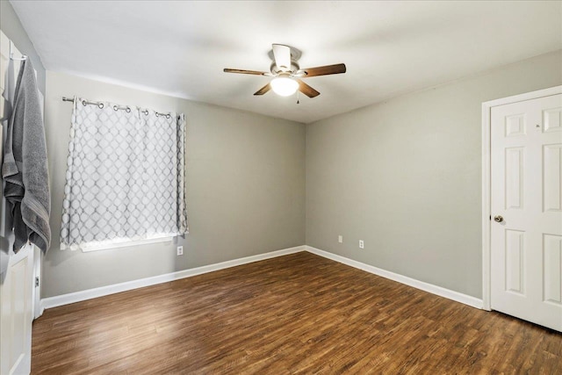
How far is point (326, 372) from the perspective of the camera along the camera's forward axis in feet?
5.55

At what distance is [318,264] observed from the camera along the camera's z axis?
13.0 feet

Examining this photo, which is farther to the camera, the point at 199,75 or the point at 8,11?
the point at 199,75

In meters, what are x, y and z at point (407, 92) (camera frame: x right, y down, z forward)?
(1.67, -1.25, 3.17)

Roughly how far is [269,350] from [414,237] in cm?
231

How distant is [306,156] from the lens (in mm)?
4809

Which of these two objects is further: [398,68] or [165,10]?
[398,68]

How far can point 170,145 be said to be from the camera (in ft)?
10.7

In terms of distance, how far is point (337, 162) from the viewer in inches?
165

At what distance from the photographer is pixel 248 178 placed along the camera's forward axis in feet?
13.4

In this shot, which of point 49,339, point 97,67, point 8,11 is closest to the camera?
point 8,11

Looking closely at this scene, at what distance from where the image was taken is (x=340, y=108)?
3.84 meters

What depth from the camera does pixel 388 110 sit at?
3432mm

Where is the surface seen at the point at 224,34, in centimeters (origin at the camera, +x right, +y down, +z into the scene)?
(-47, -126, 199)

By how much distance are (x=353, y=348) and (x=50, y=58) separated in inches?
151

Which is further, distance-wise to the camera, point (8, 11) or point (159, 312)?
point (159, 312)

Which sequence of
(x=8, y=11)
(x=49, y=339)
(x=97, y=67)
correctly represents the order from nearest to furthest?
(x=8, y=11)
(x=49, y=339)
(x=97, y=67)

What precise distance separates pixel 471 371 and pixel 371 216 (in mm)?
2147

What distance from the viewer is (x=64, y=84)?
2.68 m

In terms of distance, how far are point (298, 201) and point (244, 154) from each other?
1427mm

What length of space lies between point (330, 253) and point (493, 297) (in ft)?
7.30

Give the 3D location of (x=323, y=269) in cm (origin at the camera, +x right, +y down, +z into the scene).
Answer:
(66, 127, 376)

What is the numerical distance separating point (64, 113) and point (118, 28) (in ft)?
4.64
